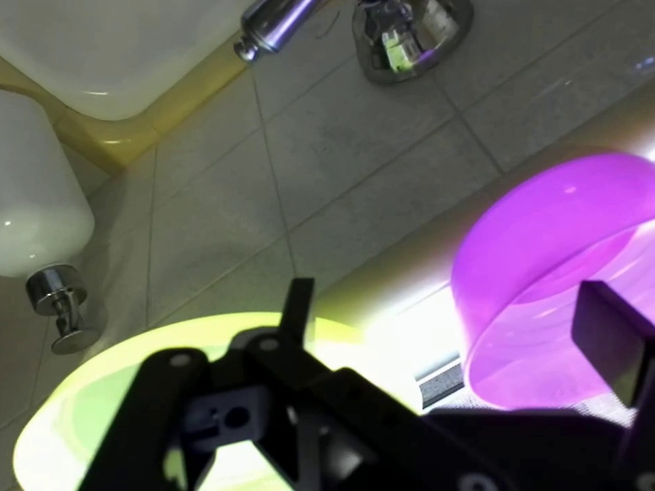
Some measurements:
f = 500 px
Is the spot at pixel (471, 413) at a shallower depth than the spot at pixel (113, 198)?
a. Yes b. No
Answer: a
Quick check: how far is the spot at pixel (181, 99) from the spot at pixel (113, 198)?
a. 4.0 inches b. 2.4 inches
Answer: a
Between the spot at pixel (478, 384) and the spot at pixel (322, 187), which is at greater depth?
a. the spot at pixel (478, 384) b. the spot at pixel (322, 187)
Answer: b
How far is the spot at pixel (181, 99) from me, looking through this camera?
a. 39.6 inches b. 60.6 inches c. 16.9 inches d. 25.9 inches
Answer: c
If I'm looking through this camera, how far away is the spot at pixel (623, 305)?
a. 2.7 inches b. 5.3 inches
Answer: b
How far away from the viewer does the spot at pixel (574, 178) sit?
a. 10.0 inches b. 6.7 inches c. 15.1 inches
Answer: b
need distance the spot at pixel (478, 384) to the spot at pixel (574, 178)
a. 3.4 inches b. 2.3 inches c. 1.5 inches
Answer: a
